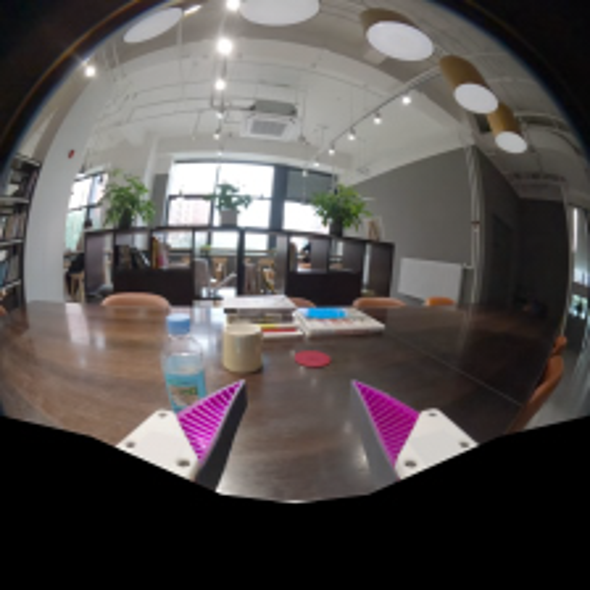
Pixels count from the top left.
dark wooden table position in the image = column 296, row 435
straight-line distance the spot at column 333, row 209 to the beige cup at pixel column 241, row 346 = 182 cm
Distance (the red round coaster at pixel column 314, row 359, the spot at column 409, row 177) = 484 cm
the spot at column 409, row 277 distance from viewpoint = 408 cm
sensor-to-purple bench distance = not in frame
